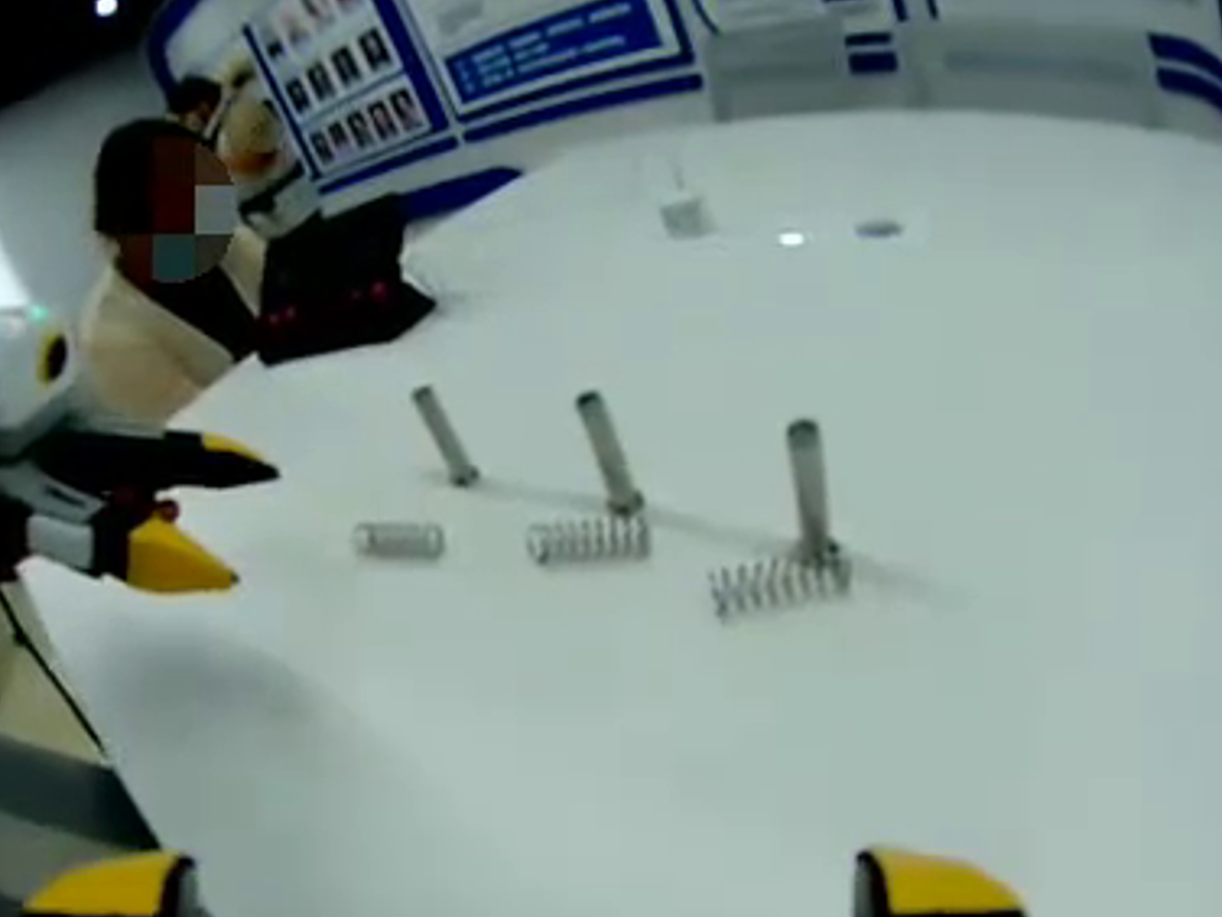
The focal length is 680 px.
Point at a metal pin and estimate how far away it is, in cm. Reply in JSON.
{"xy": [463, 469], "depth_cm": 36.2}
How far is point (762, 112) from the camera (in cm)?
157.9
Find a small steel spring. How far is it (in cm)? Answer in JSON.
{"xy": [576, 541], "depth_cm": 29.0}
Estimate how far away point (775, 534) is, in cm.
25.9
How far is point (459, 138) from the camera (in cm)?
262.4
